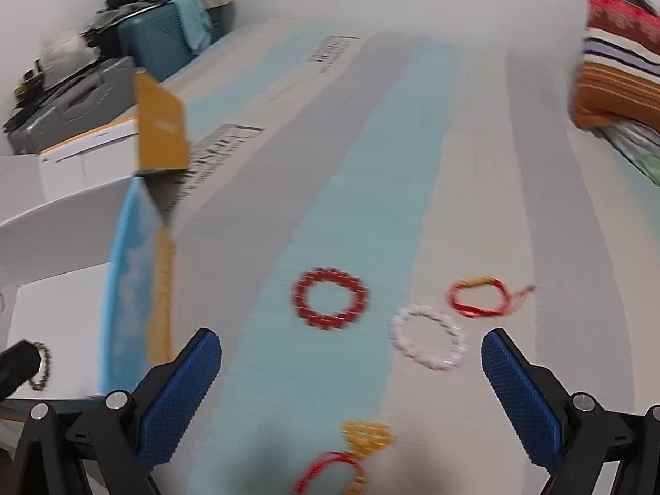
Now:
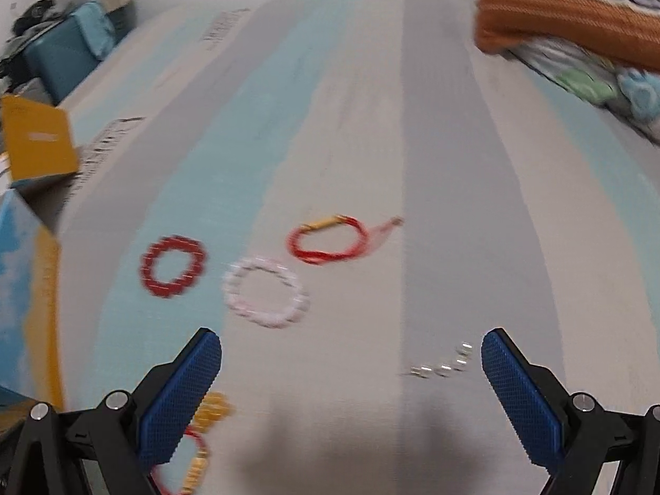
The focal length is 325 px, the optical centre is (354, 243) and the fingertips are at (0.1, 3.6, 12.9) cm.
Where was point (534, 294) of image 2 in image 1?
[620, 361]
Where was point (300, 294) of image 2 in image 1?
[463, 343]
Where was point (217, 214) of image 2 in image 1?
[373, 254]
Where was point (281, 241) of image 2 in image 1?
[440, 292]
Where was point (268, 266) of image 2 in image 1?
[433, 315]
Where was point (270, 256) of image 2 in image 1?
[434, 305]
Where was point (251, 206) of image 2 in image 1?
[407, 253]
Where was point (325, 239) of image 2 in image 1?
[477, 296]
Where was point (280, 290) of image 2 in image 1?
[444, 338]
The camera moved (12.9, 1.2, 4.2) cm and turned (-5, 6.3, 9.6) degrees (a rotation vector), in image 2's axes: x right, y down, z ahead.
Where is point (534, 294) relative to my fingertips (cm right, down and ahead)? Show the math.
In image 1: (620, 361)
Lens distortion: too large to triangulate
Estimated depth ≈ 26.8 cm
Right of the camera ≈ 16.8 cm
Down from the camera ≈ 4.8 cm
From the fingertips = (right, down, depth) - fingertips = (16.8, 4.8, 26.8) - (0.1, 3.6, 12.9) = (16.7, 1.2, 13.9) cm
Would closing now pinch that exact spot? no
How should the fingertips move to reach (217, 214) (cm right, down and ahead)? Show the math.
In image 1: (373, 254)
Lens distortion: too large to triangulate
Estimated depth ≈ 32.8 cm
Right of the camera ≈ -14.9 cm
Down from the camera ≈ -3.1 cm
From the fingertips = (right, down, depth) - fingertips = (-14.9, -3.1, 32.8) - (0.1, 3.6, 12.9) = (-15.0, -6.7, 19.9) cm
Would closing now pinch that exact spot? no
